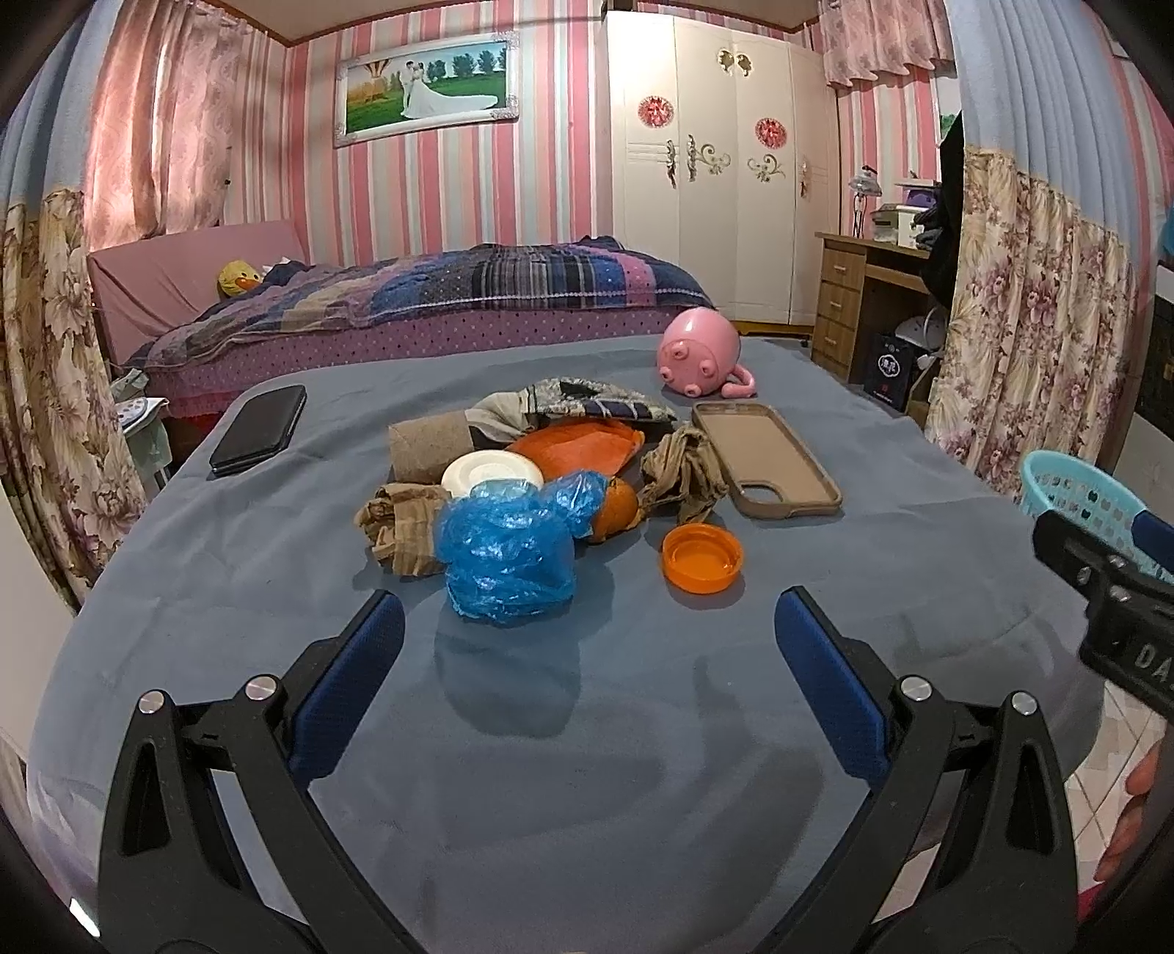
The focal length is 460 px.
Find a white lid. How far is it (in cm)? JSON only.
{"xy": [467, 472], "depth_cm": 25.9}
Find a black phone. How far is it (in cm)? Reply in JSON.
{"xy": [263, 428], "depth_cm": 34.7}
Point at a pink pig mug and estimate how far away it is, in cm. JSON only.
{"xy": [698, 349], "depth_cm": 39.5}
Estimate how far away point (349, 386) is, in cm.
44.9
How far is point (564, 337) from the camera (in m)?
1.268
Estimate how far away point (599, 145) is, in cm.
257.7
